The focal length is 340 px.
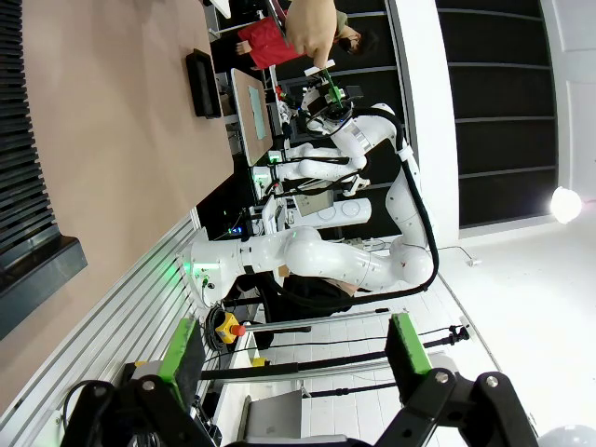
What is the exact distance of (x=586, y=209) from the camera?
4.296 meters

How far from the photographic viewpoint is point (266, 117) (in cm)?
271.1

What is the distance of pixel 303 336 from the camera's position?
3.515 metres

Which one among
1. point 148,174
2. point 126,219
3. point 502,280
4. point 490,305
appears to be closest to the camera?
point 126,219

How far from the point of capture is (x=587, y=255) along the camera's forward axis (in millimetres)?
3663

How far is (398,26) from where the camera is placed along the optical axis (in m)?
3.983

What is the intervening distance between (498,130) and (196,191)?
17.566 feet

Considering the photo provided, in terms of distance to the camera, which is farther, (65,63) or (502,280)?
(502,280)

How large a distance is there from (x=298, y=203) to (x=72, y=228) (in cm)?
300.3

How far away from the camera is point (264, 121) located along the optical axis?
2.559 m

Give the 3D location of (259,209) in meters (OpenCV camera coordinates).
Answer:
(-0.236, -0.122, 2.087)

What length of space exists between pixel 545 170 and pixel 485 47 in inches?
94.37

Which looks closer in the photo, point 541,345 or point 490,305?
point 541,345

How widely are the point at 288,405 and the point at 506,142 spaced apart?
17.558 feet

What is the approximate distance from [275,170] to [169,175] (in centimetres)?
152.7

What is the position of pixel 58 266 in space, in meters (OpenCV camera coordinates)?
(-0.212, 0.034, 0.245)

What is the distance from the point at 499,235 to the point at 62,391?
5.848 m

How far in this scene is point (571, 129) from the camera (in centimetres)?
408.9

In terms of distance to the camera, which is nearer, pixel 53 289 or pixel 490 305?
pixel 53 289

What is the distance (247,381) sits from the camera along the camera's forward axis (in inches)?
37.60

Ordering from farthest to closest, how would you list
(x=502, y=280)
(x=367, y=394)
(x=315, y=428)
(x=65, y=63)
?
(x=502, y=280)
(x=367, y=394)
(x=315, y=428)
(x=65, y=63)

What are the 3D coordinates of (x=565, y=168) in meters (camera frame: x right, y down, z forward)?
(4.666, -1.054, 4.483)

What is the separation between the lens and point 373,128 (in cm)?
91.6
